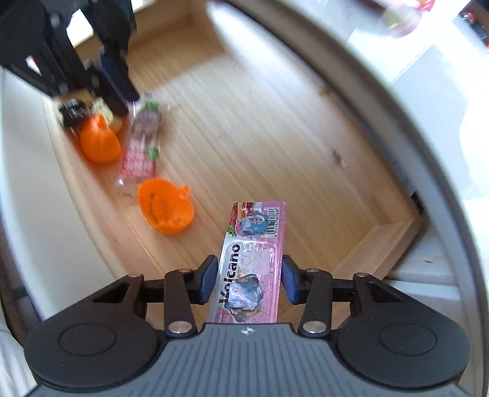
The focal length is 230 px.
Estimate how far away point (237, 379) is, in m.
0.04
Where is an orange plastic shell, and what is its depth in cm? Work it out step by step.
Pixel: (165, 205)
Edges: (160, 178), (172, 234)
Size in the image = sqrt((172 - 160)^2 + (234 - 178)^2) = 57 px
True size ≈ 6.2 cm
Distance from the camera = focal length * true size / size in the image = 230 * 6.2 / 57 = 25.0 cm
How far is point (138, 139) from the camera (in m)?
0.25
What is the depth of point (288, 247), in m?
0.26
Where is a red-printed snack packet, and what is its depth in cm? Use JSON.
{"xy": [141, 149], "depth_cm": 24.4}
